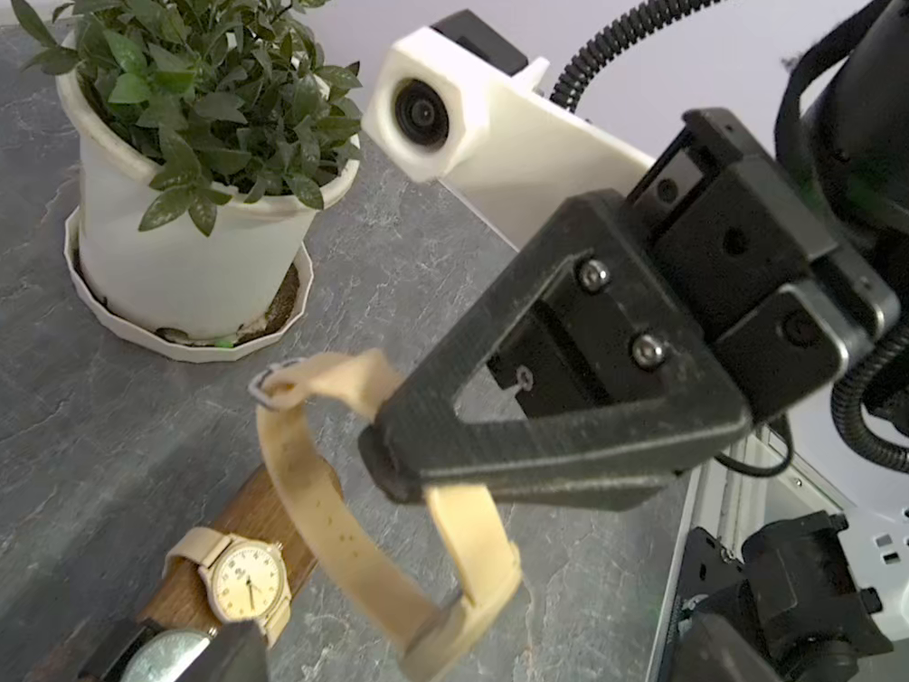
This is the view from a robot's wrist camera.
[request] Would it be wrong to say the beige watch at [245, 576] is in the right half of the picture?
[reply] Yes
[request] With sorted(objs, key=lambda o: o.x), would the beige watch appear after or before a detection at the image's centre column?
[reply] Before
